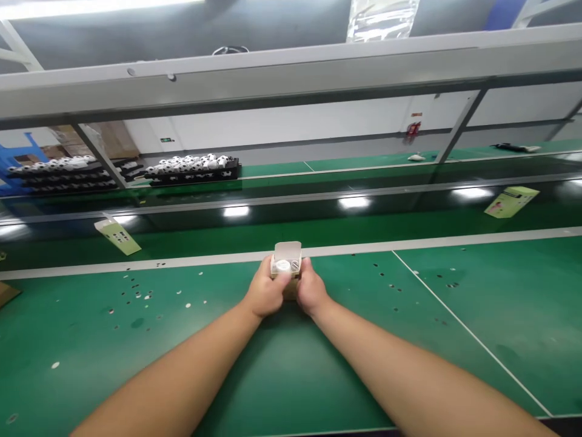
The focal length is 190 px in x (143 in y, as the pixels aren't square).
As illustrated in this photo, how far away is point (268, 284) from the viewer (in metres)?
0.315

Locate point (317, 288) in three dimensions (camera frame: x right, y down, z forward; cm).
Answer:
(4.4, 15.9, 33.1)

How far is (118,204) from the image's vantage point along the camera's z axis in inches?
46.15

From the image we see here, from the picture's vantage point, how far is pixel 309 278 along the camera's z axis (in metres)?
0.336

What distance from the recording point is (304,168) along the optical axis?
4.348 ft

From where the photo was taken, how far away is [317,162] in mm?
1378

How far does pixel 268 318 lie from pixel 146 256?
52.57 inches

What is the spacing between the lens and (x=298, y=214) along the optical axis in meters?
1.694

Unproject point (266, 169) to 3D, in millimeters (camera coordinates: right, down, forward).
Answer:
(-182, -469, 1355)

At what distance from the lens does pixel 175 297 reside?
40.8 centimetres

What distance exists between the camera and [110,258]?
1044mm

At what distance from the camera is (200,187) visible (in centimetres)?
118.2

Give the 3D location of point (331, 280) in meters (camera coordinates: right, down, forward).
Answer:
(0.094, 0.195, 0.461)
